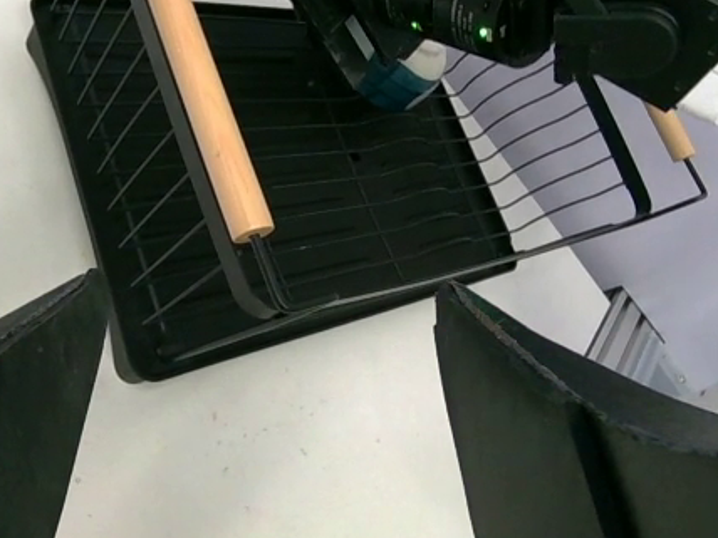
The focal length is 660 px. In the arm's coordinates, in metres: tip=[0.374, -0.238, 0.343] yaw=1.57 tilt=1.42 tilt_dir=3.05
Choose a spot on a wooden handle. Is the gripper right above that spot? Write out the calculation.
Wooden handle: at (234, 178)
Spot straight below the gripper: (7, 471)
Error right in the picture ≈ 0.028 m
Error up in the picture ≈ 0.089 m
Picture right, in the arm's axes = (cos(yaw), sin(yaw)) = (cos(1.57), sin(1.57)) = (0.001, 1.000)
Picture up, in the arm's axes = (-sin(yaw), cos(yaw)) = (-1.000, 0.001)
Move = error right × picture right + error up × picture up = 0.028 × (0.001, 1.000) + 0.089 × (-1.000, 0.001) = (-0.089, 0.028) m
Target = tip + move = (0.374, -0.238) + (-0.089, 0.028) = (0.285, -0.210) m
Length of the move = √((-0.089)² + 0.028²) = 0.093 m
Lined up (within 0.02 m)? 0.093 ≥ 0.02, so no
